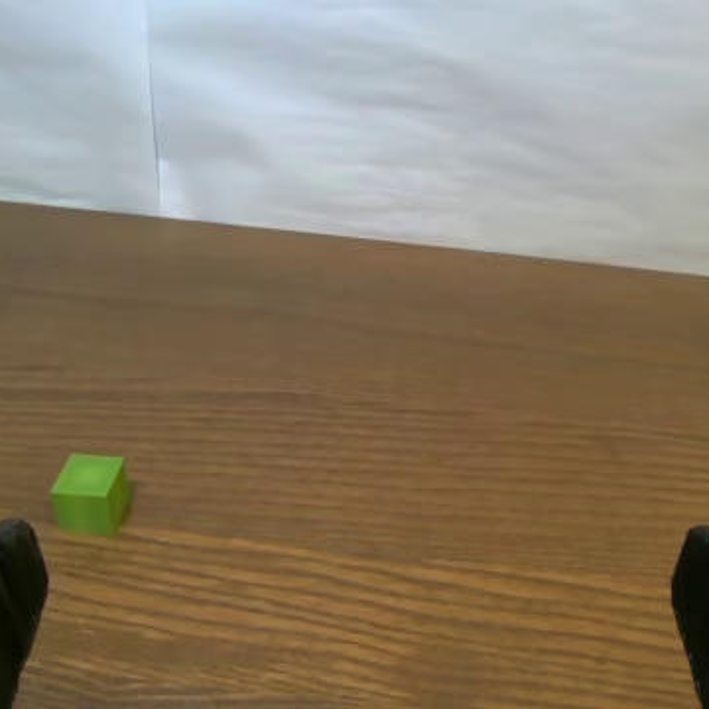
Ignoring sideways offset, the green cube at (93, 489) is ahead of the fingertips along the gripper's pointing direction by 6.3 inches.
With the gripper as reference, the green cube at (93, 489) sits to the left.
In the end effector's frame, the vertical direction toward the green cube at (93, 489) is down.
